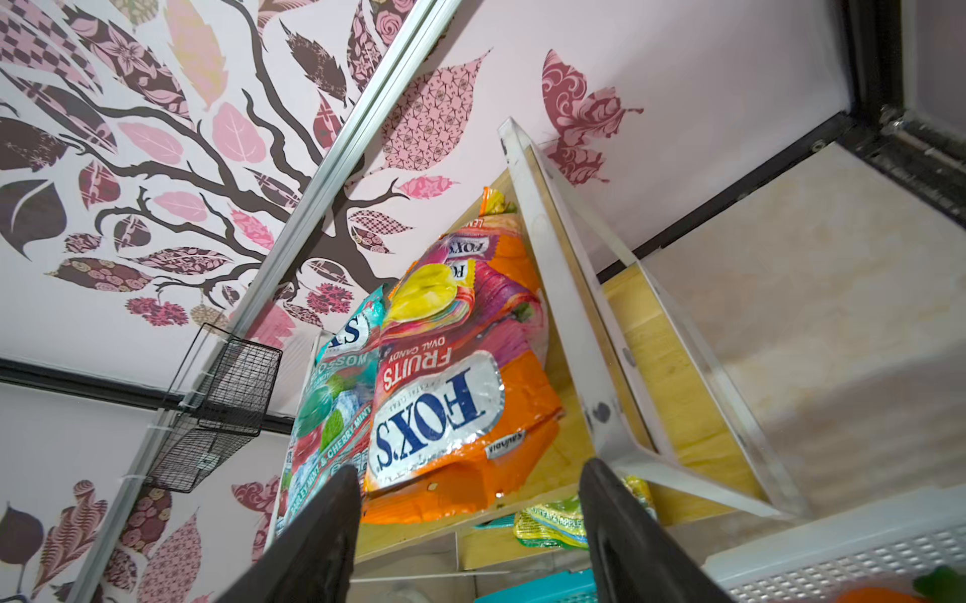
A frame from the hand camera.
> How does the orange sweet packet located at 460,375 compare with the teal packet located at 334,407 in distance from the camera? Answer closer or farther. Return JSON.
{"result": "closer"}
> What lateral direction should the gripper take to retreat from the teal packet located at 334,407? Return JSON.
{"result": "right"}
